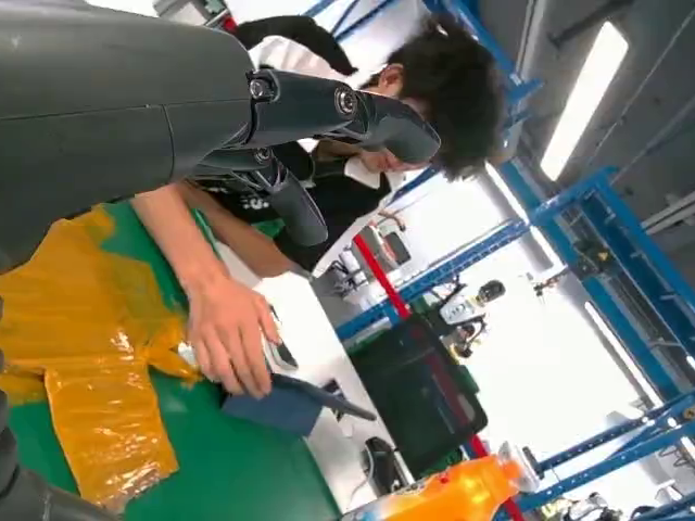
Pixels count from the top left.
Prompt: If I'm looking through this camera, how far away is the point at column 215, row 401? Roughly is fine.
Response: That's 52 centimeters.

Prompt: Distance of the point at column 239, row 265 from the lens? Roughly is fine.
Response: Somewhere near 80 centimeters.

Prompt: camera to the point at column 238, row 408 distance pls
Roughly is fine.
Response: About 53 centimeters.

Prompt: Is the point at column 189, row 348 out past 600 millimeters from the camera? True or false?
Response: False

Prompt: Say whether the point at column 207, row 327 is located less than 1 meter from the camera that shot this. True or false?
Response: True

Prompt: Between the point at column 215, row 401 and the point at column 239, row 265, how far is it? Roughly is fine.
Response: My estimate is 33 centimeters.

